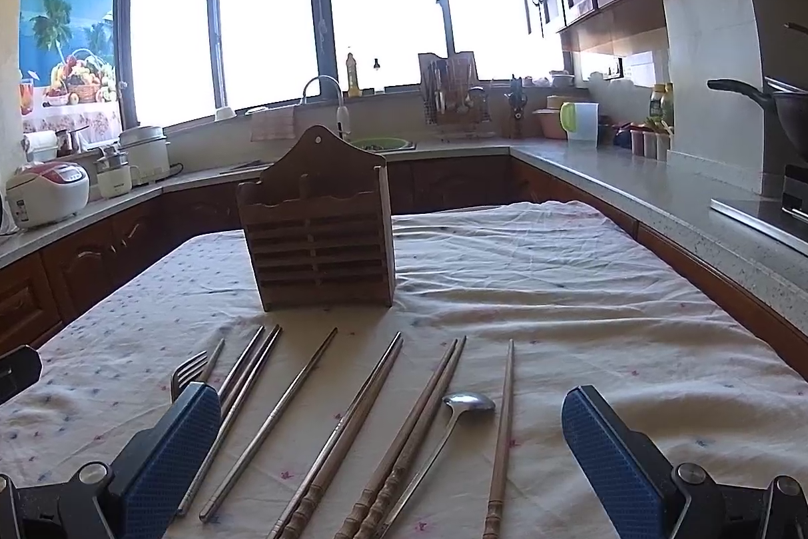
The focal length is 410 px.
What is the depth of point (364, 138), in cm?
190.9
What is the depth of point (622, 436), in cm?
7.6
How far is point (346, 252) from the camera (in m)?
0.399
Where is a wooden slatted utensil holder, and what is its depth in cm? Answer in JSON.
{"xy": [315, 217], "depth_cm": 38.7}
